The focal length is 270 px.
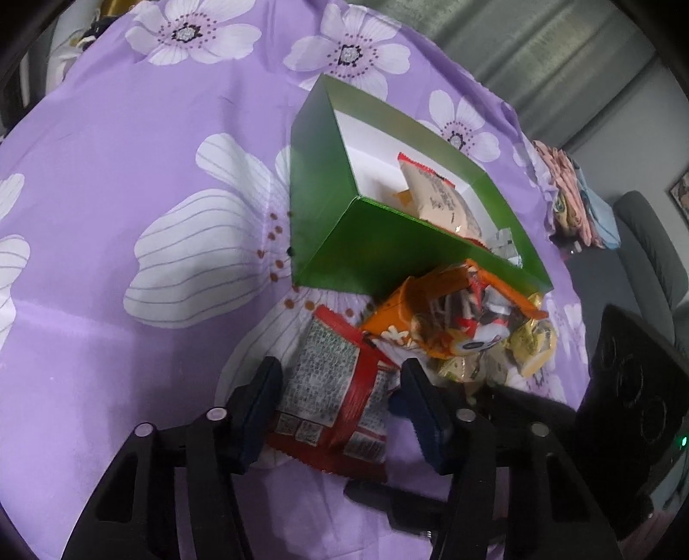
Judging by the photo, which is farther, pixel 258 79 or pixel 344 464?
pixel 258 79

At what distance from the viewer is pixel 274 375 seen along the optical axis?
0.103 meters

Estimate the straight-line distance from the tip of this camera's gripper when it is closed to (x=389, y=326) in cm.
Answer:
3.6

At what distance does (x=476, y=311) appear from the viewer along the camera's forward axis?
105 millimetres

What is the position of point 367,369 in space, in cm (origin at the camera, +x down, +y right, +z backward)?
(3.6, 1.2, -12.4)

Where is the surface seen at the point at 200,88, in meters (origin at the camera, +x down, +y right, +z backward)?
(-0.215, -0.148, -0.184)

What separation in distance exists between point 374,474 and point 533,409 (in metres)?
0.103

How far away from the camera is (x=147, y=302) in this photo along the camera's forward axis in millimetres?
99

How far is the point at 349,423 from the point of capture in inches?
4.33

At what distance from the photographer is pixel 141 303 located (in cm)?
9.7

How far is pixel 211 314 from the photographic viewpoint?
11.4 cm

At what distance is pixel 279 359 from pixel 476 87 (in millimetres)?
624

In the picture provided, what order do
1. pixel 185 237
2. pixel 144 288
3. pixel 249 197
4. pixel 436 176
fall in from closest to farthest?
pixel 144 288
pixel 185 237
pixel 249 197
pixel 436 176

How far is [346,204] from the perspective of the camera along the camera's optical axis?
104 mm

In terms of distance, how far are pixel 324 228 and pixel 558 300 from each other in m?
0.789

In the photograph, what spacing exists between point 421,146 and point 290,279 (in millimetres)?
253

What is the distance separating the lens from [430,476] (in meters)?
0.128

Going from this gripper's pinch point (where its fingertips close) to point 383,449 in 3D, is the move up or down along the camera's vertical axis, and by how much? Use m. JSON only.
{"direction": "down", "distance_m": 0.041}

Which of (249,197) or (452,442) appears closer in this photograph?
(452,442)

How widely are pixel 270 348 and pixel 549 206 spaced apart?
35.80 inches

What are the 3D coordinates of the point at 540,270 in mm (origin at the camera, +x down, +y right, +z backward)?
(-28, 232, -246)

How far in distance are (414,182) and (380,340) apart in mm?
118

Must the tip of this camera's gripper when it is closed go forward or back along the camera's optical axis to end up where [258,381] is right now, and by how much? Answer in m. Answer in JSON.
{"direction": "back", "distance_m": 0.036}

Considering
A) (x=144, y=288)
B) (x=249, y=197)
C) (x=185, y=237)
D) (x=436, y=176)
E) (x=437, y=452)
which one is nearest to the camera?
(x=437, y=452)

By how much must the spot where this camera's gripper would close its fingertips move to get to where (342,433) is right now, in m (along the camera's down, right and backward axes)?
(0.027, 0.000, 0.023)

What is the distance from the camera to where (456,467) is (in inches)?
2.29
